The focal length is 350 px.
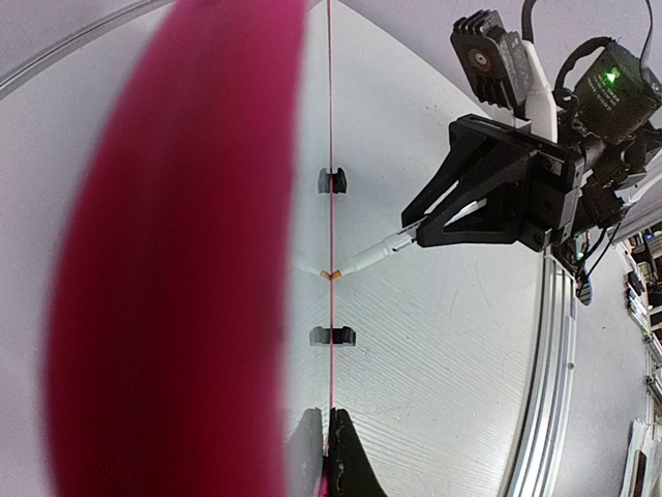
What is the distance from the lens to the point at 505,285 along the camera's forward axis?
0.43 metres

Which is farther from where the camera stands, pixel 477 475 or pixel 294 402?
pixel 477 475

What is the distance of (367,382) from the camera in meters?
0.30

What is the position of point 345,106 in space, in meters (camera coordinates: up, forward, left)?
(0.178, 0.438, -0.031)

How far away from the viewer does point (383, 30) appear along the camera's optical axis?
0.59 metres

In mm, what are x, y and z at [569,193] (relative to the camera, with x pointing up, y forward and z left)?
(29, 175, -148)

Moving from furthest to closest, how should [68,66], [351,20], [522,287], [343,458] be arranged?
[351,20], [522,287], [68,66], [343,458]

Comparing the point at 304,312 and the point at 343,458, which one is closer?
the point at 343,458

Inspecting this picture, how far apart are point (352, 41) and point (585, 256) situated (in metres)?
0.57

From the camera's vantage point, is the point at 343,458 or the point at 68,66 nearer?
the point at 343,458

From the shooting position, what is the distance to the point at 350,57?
496 mm

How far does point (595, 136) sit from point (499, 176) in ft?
0.37

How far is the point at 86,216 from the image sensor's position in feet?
0.82

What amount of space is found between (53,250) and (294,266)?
0.692ft

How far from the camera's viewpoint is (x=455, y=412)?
319 mm

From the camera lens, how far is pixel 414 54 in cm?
59.7

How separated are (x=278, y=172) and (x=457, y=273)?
238 millimetres

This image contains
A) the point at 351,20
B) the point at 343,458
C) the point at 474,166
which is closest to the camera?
the point at 343,458

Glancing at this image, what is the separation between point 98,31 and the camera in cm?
32.8

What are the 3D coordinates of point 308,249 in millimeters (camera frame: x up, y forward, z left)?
(-6, 327, 13)

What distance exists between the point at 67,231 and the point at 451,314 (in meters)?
0.39

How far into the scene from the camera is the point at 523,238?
0.685 ft

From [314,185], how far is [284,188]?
1.37 inches
